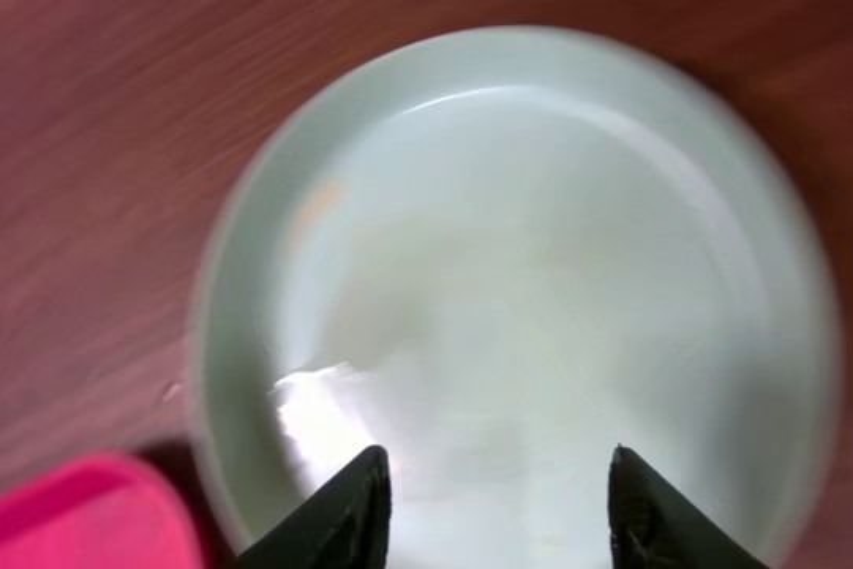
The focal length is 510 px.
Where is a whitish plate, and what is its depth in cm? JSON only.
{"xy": [515, 250], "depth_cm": 16.7}
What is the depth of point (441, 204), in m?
0.173
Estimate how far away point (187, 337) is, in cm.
20.9
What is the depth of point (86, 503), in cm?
20.7
